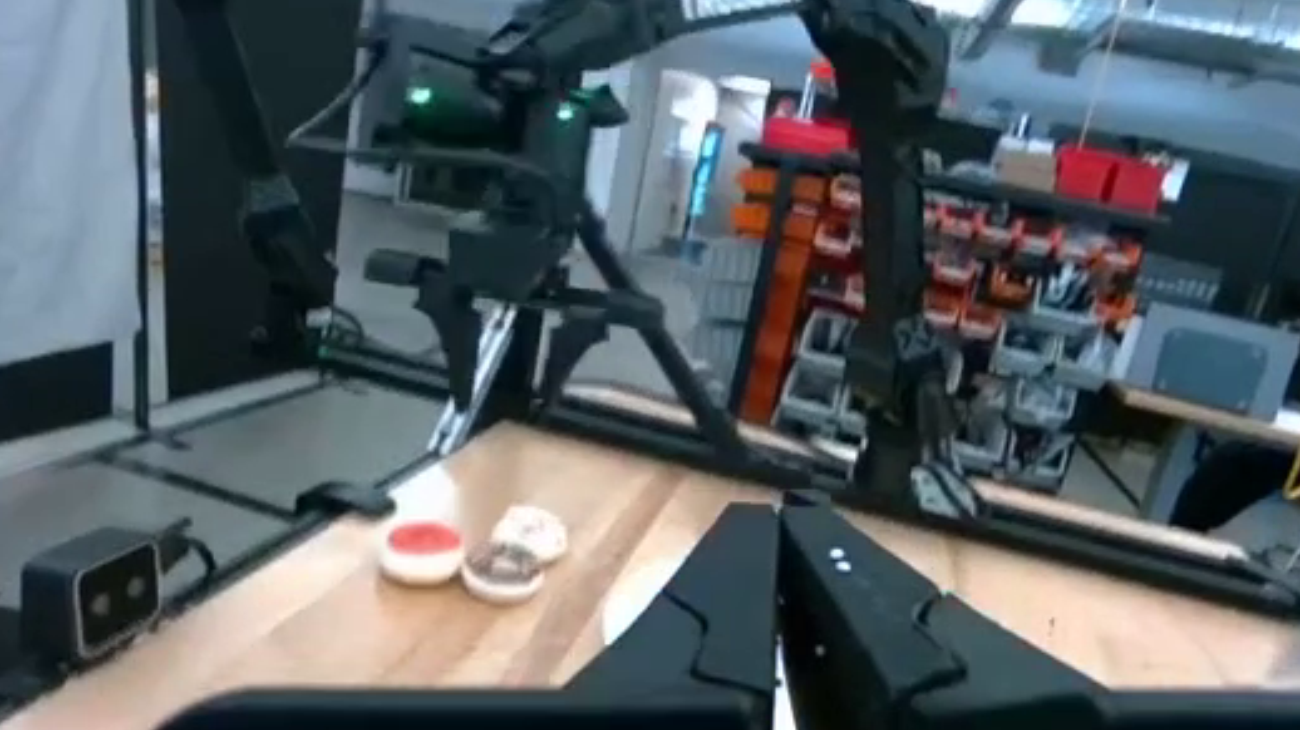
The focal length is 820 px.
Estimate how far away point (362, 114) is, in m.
0.438
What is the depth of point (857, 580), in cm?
7.5
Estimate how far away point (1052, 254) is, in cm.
209.2
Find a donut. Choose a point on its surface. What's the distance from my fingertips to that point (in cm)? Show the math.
Where the fingertips would meet: at (774, 522), depth ≈ 10.9 cm
Donut: at (420, 553), depth ≈ 48.2 cm
Ahead = object depth - fingertip depth = 48.2 - 10.9 = 37.3 cm
Right of the fingertips ≈ -17.3 cm
Down from the fingertips ≈ 8.2 cm
Straight-line distance = √(ahead² + right² + down²) = √(37.3² + (-17.3)² + 8.2²) = 41.9 cm
